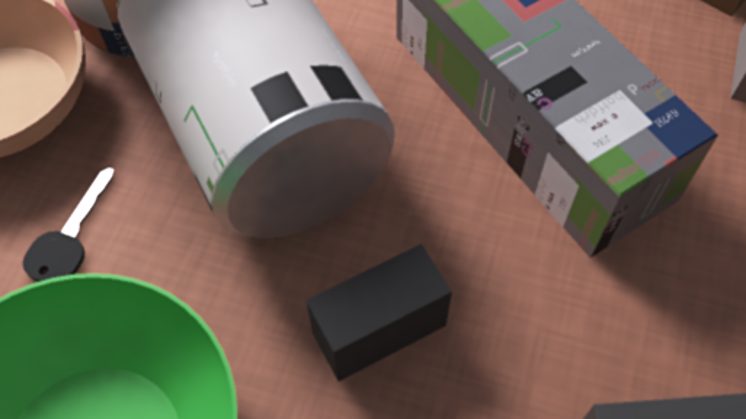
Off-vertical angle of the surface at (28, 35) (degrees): 42°
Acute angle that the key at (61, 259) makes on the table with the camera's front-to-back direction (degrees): 23°
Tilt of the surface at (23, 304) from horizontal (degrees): 71°
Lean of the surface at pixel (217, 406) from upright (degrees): 38°
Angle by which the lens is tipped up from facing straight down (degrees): 30°
